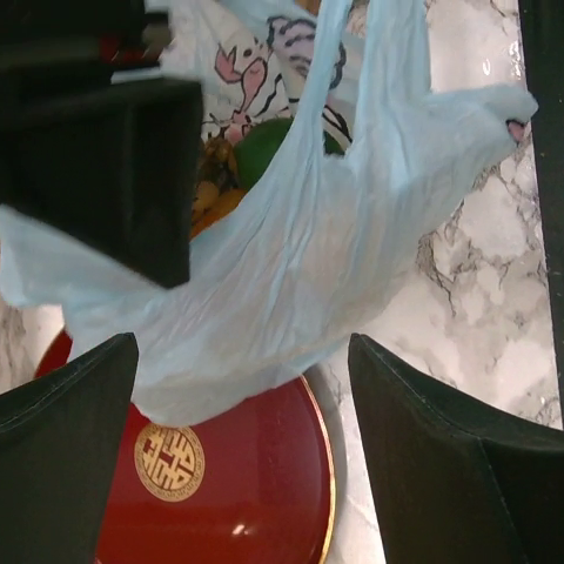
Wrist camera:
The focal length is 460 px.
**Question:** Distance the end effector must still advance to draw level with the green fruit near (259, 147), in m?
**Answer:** 0.212m or so.

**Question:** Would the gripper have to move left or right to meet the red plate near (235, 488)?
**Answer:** Left, I think.

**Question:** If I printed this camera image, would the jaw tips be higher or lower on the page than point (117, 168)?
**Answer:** The jaw tips are lower in the camera image.

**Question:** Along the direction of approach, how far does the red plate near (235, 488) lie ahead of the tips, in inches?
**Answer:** Close to 1.3in.

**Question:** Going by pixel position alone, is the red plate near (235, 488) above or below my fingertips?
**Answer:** In the picture, the red plate near (235, 488) is below the fingertips.

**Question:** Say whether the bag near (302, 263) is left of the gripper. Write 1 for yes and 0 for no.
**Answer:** 0

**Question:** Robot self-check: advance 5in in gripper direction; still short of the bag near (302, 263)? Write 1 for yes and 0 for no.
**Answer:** 0

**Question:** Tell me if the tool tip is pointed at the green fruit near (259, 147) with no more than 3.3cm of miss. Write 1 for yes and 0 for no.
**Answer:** 0

